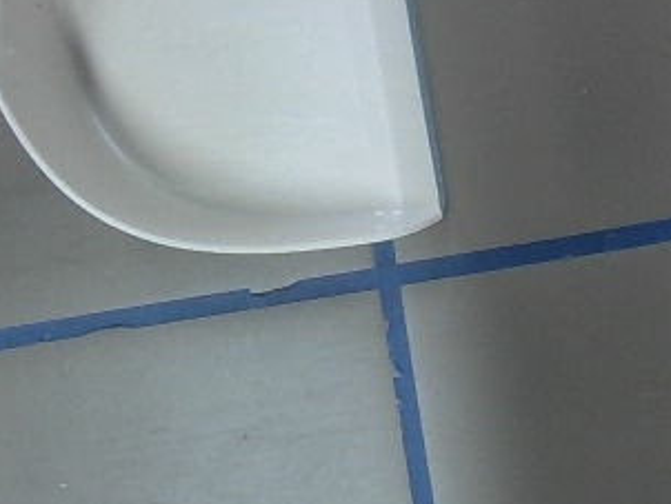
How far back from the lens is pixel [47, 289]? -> 48.6 centimeters.
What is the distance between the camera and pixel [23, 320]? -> 48.7 centimeters.
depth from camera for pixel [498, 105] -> 46.4 centimeters.
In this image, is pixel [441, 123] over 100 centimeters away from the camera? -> No.
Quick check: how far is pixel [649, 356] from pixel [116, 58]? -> 27.8 centimeters.
